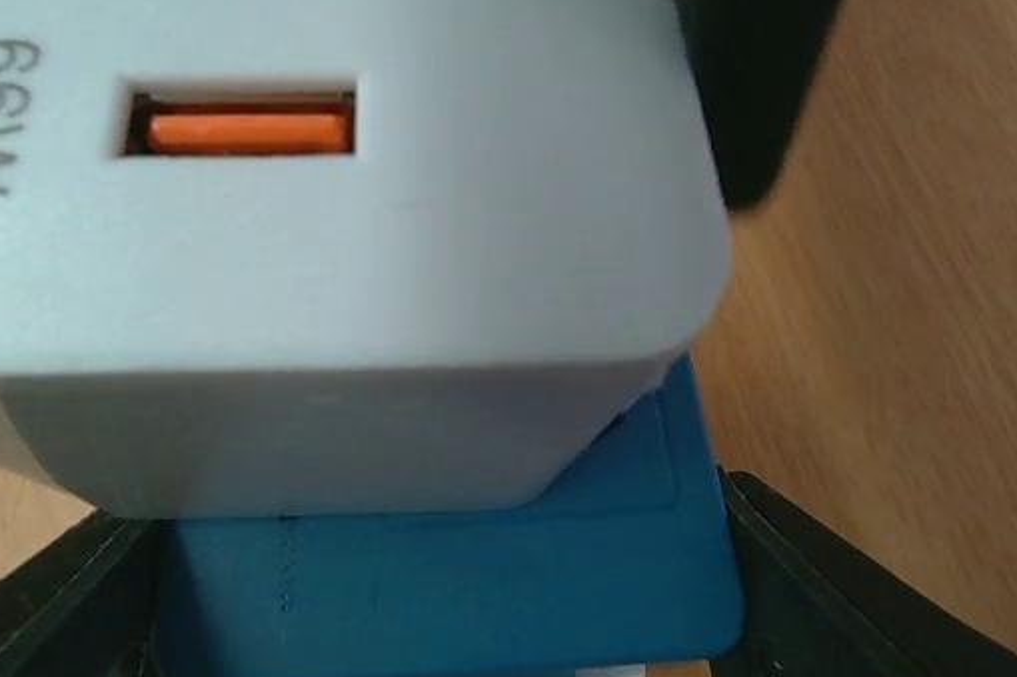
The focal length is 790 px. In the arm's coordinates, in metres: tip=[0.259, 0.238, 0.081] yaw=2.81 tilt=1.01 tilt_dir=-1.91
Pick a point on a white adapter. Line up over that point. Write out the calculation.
White adapter: pixel (210, 220)
Spot straight below the gripper: (447, 518)
Error right in the image ≈ -0.015 m
Error up in the image ≈ 0.003 m
Image right, in the arm's axes = (cos(yaw), sin(yaw)) = (cos(2.81), sin(2.81)) = (-0.946, 0.326)
Image up, in the arm's axes = (-sin(yaw), cos(yaw)) = (-0.326, -0.946)
Move = error right × image right + error up × image up = -0.015 × (-0.946, 0.326) + 0.003 × (-0.326, -0.946) = (0.013, -0.008) m
Goal = tip + move = (0.259, 0.238) + (0.013, -0.008) = (0.272, 0.230) m
Length of the move = √(0.013² + (-0.008)²) = 0.015 m
Lined up before moving (within 0.02 m)? 0.015 < 0.02, so yes
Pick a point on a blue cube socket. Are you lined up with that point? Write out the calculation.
Blue cube socket: pixel (610, 574)
Spot straight below the gripper: (447, 518)
Error right in the image ≈ 0.017 m
Error up in the image ≈ -0.008 m
Image right, in the arm's axes = (cos(yaw), sin(yaw)) = (cos(2.81), sin(2.81)) = (-0.946, 0.326)
Image up, in the arm's axes = (-sin(yaw), cos(yaw)) = (-0.326, -0.946)
Move = error right × image right + error up × image up = 0.017 × (-0.946, 0.326) + (-0.008) × (-0.326, -0.946) = (-0.013, 0.013) m
Goal = tip + move = (0.259, 0.238) + (-0.013, 0.013) = (0.246, 0.251) m
Length of the move = √((-0.013)² + 0.013²) = 0.018 m
Lined up (within 0.02 m)? 0.018 < 0.02, so yes
